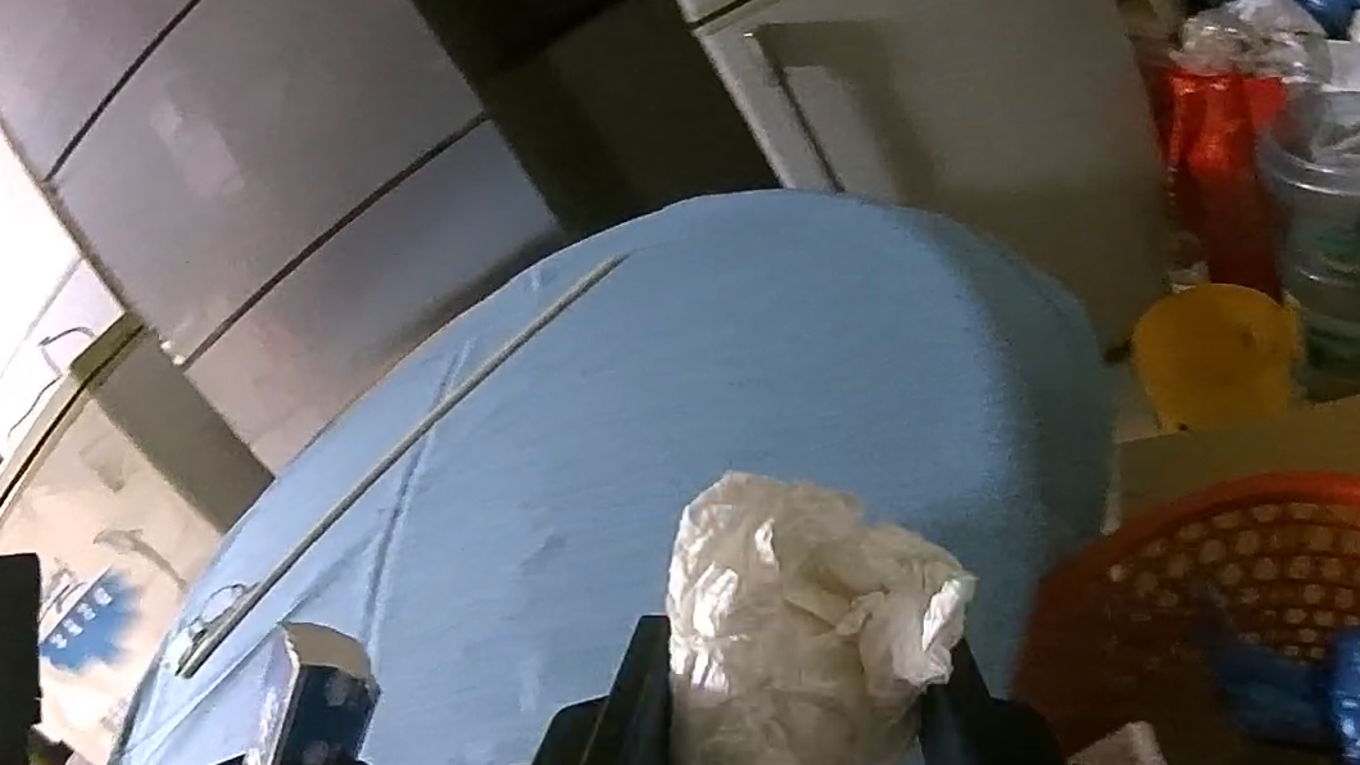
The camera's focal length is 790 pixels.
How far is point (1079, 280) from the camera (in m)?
1.060
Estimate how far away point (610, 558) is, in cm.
37.3
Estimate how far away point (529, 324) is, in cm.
68.5
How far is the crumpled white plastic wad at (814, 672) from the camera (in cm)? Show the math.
Physical size ≈ 3.4 cm
Edge pixels: (671, 632), (916, 702)
Apparent size = √((916 − 671)² + (702 − 632)²) = 255 px
Distance from the camera = focal length × physical size / apparent size = 790 × 3.4 / 255 = 10.5 cm
